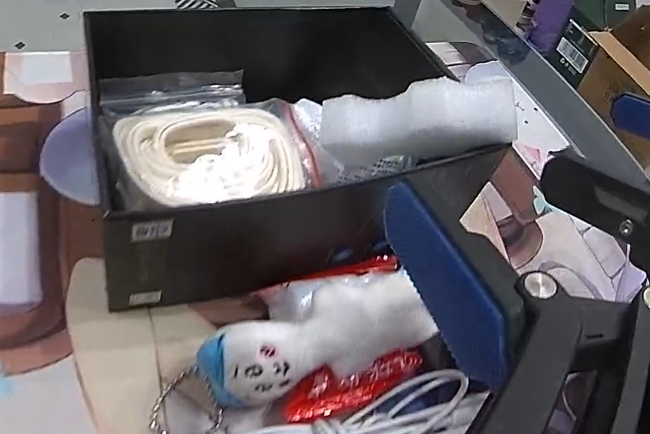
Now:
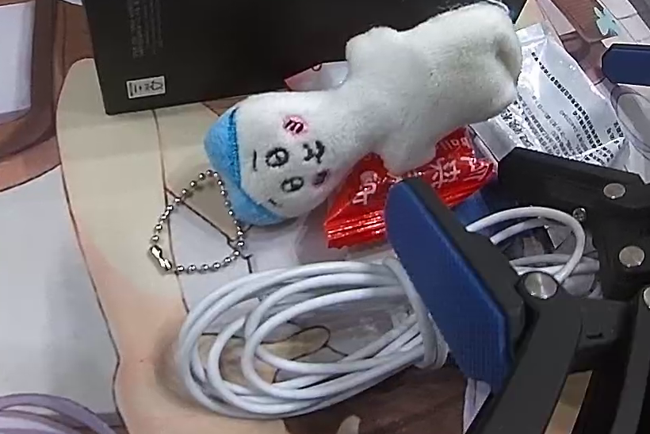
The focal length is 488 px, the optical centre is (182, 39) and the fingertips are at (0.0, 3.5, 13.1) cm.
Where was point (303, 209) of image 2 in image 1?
[270, 398]
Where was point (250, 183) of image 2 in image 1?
[231, 385]
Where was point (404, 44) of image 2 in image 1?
[355, 301]
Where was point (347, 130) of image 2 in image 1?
[307, 355]
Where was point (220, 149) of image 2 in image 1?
[210, 362]
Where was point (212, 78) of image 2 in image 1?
[199, 289]
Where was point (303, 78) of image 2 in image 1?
[273, 293]
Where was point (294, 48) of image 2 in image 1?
[268, 266]
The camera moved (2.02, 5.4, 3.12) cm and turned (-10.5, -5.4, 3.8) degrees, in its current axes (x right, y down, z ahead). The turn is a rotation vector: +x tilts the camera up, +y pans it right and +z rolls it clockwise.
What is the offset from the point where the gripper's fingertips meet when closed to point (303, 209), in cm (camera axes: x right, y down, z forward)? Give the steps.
In image 1: (270, 398)
Lens distortion: too large to triangulate
Depth by eye ≈ 12.6 cm
Right of the camera ≈ 3.3 cm
Down from the camera ≈ 4.7 cm
From the fingertips = (right, down, depth) - fingertips = (3.3, 4.7, 12.6) - (0.0, 3.5, 13.1) = (3.3, 1.2, -0.5) cm
Is that point where the fingertips would close? maybe
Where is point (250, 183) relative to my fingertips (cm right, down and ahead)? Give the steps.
In image 1: (231, 385)
Lens distortion: too large to triangulate
Depth by eye ≈ 12.5 cm
Right of the camera = (x - centre x) * depth / focal length = (250 - 182) * 12.5 / 488 = 1.7 cm
Down from the camera = (y - centre y) * depth / focal length = (183 - 39) * 12.5 / 488 = 3.7 cm
From the fingertips = (right, down, depth) - fingertips = (1.7, 3.7, 12.5) - (0.0, 3.5, 13.1) = (1.7, 0.2, -0.6) cm
Is that point where the fingertips would close? yes
